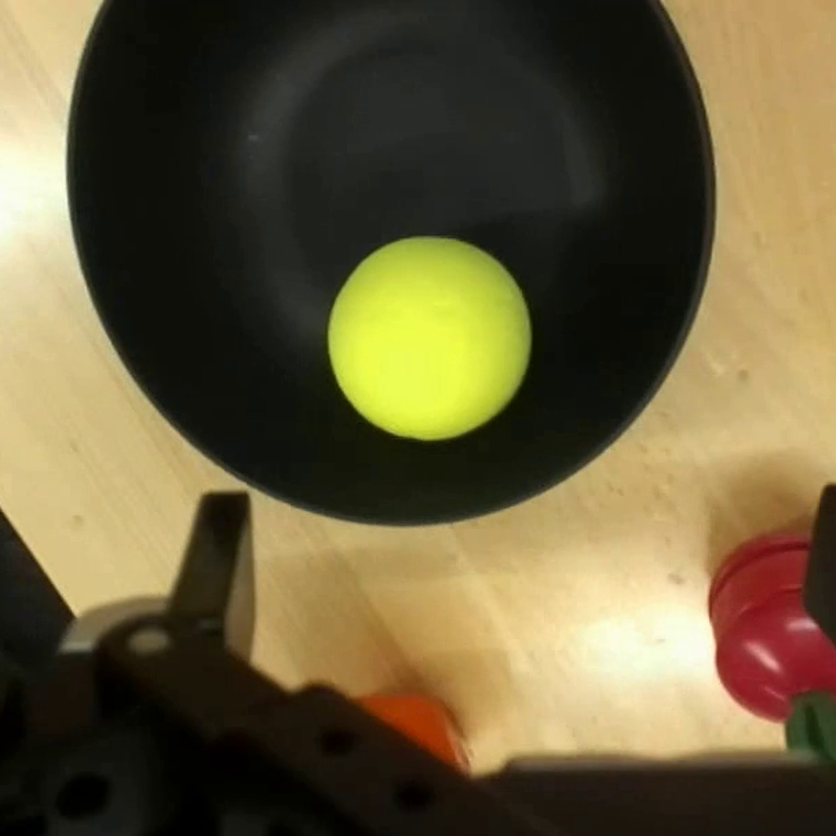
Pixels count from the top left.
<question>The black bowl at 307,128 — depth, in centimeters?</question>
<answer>32.3 cm</answer>
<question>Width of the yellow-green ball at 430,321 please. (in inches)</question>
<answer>2.2 in</answer>
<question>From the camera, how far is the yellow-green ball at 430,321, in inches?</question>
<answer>10.3 in</answer>
